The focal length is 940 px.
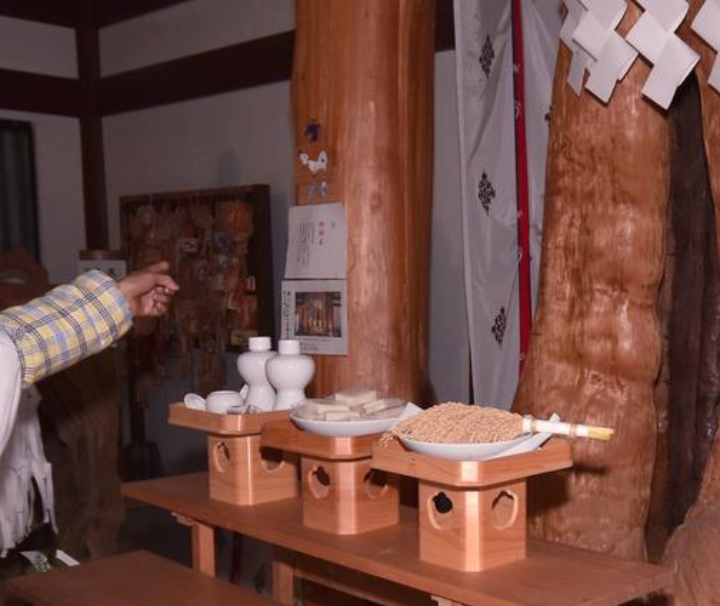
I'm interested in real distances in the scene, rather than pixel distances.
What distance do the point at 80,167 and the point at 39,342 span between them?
4.33 meters

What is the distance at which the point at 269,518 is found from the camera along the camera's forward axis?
2.18 metres

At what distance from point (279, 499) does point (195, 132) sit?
3352mm

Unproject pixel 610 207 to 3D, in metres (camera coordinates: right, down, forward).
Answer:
(0.57, -0.21, 2.28)

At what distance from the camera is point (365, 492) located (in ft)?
6.79

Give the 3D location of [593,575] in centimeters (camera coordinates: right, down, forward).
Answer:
(43, 50, 177)

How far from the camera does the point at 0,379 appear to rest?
182 cm

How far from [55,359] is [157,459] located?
383 cm

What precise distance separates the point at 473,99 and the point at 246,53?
2.15 meters

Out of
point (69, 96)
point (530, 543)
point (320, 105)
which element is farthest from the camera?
point (69, 96)

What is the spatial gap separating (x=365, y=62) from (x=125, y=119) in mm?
3496

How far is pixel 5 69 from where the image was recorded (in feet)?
18.4

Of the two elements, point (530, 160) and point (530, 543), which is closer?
point (530, 543)

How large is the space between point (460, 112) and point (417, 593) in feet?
5.05

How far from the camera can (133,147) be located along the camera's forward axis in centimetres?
576

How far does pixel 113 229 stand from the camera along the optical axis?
6.07 m

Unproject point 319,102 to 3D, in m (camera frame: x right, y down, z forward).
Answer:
(-0.12, -0.57, 2.73)

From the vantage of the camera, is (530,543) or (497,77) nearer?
(530,543)

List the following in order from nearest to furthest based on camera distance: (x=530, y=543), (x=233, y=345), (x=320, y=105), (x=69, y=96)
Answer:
(x=530, y=543)
(x=320, y=105)
(x=233, y=345)
(x=69, y=96)

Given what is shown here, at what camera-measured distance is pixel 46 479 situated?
3240 mm

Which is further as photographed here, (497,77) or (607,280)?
(497,77)

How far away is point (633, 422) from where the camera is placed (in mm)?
2258

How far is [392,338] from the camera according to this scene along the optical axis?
2.69 m
